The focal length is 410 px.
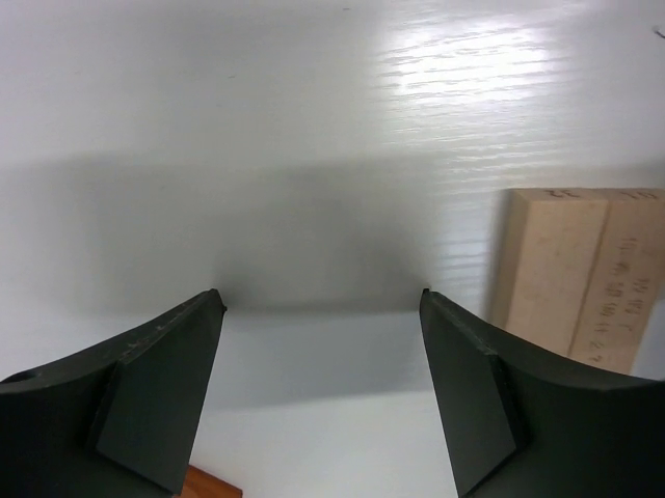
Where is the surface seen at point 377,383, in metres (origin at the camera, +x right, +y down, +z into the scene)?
(0.017, 0.055, 0.166)

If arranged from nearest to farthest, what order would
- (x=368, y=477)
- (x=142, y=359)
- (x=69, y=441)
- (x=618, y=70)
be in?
(x=69, y=441), (x=142, y=359), (x=618, y=70), (x=368, y=477)

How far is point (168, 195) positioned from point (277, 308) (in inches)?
2.17

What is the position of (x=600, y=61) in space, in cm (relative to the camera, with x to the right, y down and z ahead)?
(7.7, -5.5, 11.8)

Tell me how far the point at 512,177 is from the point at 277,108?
78mm

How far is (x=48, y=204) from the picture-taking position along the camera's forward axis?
0.444 feet

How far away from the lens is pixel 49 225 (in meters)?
0.138

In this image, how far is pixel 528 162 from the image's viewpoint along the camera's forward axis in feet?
0.427

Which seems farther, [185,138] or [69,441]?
[185,138]

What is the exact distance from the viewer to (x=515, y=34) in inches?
4.55

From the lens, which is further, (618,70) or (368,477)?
(368,477)

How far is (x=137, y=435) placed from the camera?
8.8 cm

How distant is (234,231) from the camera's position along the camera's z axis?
14.0 centimetres

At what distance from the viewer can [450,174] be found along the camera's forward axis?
132mm

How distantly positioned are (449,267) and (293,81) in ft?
0.266

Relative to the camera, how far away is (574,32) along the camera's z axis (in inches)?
4.54

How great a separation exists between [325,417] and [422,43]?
14.6 cm
